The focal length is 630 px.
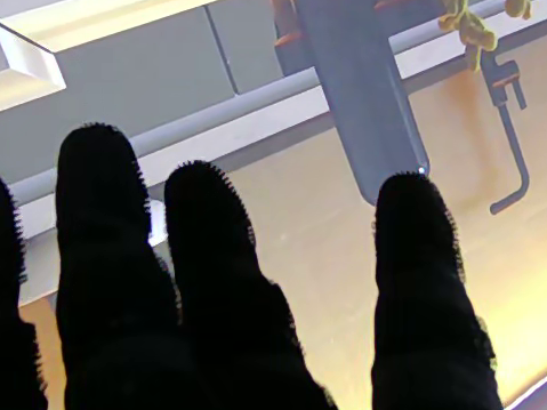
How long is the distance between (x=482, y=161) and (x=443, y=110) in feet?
0.218

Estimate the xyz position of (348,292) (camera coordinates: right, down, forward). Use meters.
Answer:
(0.067, 0.075, 0.569)

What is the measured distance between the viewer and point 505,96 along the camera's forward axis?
0.629 m

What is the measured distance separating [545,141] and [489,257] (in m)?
0.140

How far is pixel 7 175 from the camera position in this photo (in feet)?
1.520

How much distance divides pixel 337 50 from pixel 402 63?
0.232 feet

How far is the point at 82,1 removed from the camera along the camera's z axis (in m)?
0.476

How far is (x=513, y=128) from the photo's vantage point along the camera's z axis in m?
0.634

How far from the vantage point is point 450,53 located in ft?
1.975

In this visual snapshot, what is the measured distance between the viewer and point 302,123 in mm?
544

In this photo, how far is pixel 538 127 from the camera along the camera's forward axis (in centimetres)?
64.8

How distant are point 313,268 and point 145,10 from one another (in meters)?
0.262

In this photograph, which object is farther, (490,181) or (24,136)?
(490,181)

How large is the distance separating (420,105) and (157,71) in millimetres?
254

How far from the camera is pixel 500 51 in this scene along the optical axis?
24.63 inches

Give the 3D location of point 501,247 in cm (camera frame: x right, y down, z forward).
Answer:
(22.7, 3.9, 63.3)

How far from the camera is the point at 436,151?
599mm

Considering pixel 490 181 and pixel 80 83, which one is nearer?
pixel 80 83

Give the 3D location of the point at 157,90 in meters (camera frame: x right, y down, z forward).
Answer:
(-0.095, -0.094, 0.499)

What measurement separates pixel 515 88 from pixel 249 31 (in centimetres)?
29.3
